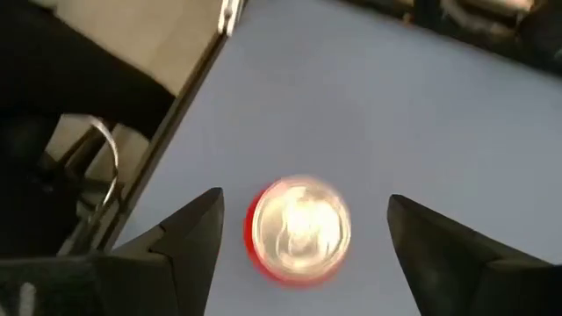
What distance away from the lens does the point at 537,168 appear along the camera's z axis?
354 mm

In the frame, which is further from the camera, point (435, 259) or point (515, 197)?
point (515, 197)

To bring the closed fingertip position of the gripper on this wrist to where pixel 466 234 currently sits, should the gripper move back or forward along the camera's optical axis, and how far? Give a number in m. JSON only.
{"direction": "back", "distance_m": 0.037}

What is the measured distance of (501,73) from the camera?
412 millimetres

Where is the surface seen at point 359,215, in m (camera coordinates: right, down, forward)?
(0.085, 0.062, 0.311)

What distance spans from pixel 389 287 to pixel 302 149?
17.2cm

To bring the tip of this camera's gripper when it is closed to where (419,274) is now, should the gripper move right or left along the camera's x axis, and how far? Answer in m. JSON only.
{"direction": "right", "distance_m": 0.031}

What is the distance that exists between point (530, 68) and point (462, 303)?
0.497m

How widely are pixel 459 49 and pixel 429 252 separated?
1.506 ft

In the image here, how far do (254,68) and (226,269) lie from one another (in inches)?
9.92

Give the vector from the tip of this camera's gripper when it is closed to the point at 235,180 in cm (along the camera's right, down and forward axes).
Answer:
(-6.2, 0.5, 20.6)

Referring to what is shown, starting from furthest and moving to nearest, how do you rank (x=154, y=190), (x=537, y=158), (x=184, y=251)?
(x=537, y=158) → (x=154, y=190) → (x=184, y=251)

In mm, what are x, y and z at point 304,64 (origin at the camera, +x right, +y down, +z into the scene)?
(31, -130, 390)

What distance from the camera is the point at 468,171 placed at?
1.129 feet

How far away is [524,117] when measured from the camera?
0.382 meters

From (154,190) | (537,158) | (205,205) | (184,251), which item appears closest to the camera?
(184,251)

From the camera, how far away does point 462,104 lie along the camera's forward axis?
386mm

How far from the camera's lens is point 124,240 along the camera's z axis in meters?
0.273

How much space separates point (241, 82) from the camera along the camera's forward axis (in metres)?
0.368

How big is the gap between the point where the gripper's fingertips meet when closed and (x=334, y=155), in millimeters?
236

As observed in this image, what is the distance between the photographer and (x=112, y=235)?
271 mm

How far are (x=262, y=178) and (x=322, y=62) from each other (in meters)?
0.190

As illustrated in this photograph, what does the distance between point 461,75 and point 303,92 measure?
23.6cm

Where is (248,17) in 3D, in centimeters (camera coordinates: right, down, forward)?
(-4.9, -21.0, 41.8)

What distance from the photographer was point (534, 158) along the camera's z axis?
0.359 meters

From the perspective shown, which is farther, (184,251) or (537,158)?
(537,158)

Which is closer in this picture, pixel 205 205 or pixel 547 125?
pixel 205 205
